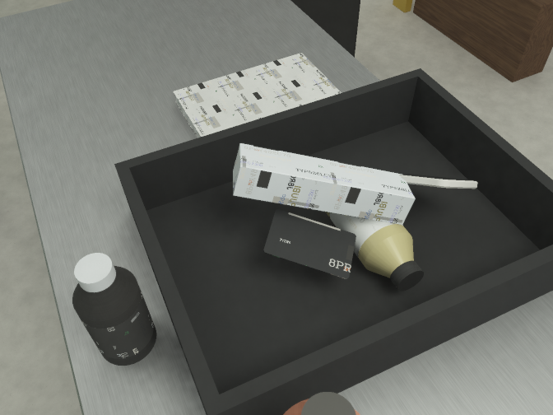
**Question:** What depth does the camera see the surface at [20, 40] at?
A) 35 in B) 21 in
**Answer:** A) 35 in

**Question:** Which object, the card at [310, 244] or the book at [253, 94], has more distance to the camera?
A) the book B) the card
**Answer:** A) the book

**Question:** The box at [320, 184] — depth?
A) 38 in B) 27 in C) 19 in D) 13 in
**Answer:** C) 19 in

**Question:** Estimate the camera's range to the bottle at [113, 310].
A) 28 in B) 47 in C) 16 in D) 80 in
**Answer:** C) 16 in

**Question:** How long would a straight line from the card at [310, 244] to the surface at [345, 113] be?
A) 8 in B) 5 in
**Answer:** A) 8 in

**Question:** How far off is the surface at [241, 163] from whoever took this picture?
A) 18 in B) 33 in C) 59 in D) 106 in
**Answer:** A) 18 in

**Question:** How far from the camera would you say the surface at [382, 96] is?
A) 26 in B) 38 in
**Answer:** A) 26 in

